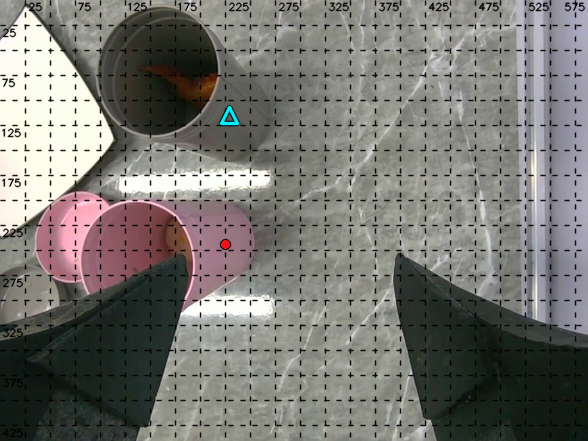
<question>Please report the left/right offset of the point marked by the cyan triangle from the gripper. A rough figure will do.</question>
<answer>Around 6cm to the left.</answer>
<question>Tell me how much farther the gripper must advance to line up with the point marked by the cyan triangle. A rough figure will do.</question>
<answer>19cm in the pointing direction.</answer>
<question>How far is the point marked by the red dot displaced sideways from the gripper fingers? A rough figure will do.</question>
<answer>7cm to the left or so.</answer>
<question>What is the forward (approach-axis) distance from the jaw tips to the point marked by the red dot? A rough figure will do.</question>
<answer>12cm in the pointing direction.</answer>
